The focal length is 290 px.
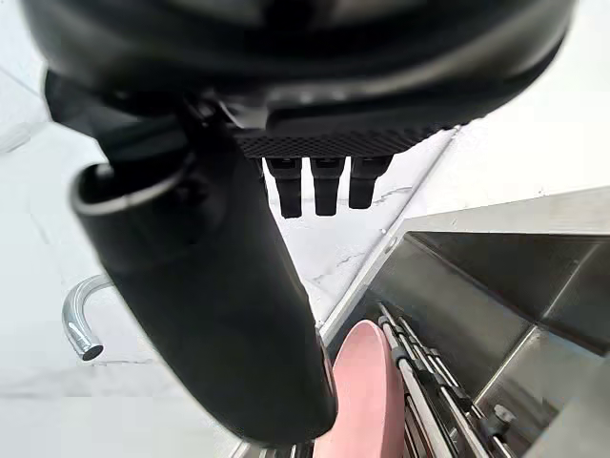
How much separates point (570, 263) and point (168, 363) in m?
0.161

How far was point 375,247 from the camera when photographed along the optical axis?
1.767 ft

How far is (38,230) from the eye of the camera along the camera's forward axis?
0.432 m

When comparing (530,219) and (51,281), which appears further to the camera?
(51,281)

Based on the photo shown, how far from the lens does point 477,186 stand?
44.2 centimetres

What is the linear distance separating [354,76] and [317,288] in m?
0.516

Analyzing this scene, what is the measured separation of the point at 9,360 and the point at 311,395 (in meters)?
0.599

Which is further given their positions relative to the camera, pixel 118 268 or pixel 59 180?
pixel 59 180

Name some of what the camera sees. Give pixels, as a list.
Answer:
- pink plate (358, 393)
- faucet (78, 325)

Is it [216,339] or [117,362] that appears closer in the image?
[216,339]

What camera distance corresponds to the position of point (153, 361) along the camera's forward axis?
0.474m

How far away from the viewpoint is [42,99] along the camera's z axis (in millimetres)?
415

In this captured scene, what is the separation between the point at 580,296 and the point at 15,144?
651 millimetres

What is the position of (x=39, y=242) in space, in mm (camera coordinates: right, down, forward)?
(-408, 16, 433)

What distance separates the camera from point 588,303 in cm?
13.6

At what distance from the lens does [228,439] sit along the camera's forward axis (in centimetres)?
52.2

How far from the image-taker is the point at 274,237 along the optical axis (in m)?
0.064

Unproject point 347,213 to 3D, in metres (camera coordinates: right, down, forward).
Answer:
(0.073, -0.036, 0.546)
